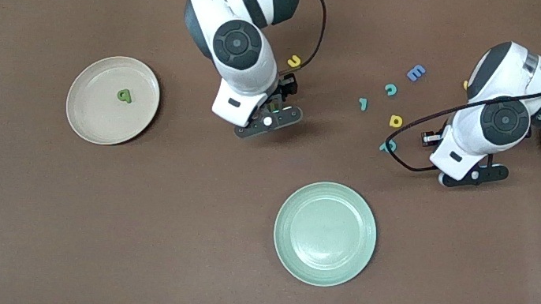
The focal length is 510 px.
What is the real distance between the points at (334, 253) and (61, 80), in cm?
70.9
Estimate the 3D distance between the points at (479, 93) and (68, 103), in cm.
85.8
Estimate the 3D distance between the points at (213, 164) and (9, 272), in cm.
43.8
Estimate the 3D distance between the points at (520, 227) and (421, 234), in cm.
20.1
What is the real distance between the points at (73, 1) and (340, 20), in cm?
62.7
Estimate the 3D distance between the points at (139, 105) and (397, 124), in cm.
55.9
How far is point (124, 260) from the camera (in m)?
1.012
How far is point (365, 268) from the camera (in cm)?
99.9
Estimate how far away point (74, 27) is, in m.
1.183
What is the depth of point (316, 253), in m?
1.014
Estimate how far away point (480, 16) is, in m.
1.191
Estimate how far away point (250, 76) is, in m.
0.747
